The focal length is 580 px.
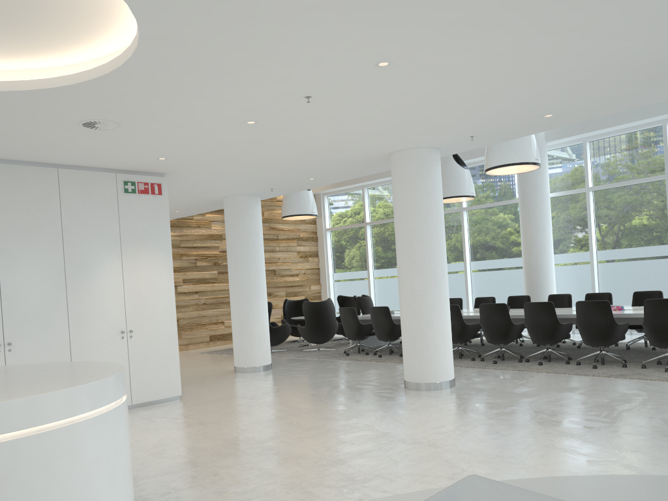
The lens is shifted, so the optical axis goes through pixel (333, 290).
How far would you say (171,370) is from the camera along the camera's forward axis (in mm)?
7859

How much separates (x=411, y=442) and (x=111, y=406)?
2720 millimetres

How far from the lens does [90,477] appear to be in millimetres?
3032

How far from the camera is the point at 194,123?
224 inches

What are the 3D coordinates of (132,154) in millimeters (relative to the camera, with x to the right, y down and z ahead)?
(-2352, -1588, 6739)

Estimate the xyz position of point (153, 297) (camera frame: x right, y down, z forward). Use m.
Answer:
(-2.41, 0.09, 7.72)

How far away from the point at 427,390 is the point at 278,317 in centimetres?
997

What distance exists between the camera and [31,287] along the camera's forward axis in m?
6.71

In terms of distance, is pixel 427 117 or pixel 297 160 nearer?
pixel 427 117

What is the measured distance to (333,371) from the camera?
958cm

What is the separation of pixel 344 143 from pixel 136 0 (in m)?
3.81

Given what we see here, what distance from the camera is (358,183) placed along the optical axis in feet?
54.4

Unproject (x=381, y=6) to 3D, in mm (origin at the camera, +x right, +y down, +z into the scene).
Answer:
(293, -1732, 3532)

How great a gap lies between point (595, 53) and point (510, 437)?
322 cm

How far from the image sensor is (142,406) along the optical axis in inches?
298

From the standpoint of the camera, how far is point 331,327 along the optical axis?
12514 mm

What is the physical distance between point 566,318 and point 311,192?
6652 mm

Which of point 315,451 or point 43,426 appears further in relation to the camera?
point 315,451

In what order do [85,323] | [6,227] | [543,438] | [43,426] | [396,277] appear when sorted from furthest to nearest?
1. [396,277]
2. [85,323]
3. [6,227]
4. [543,438]
5. [43,426]

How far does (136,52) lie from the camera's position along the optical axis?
3958 millimetres

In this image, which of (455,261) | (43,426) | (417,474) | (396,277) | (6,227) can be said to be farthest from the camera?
(396,277)

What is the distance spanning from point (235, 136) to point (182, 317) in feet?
30.6
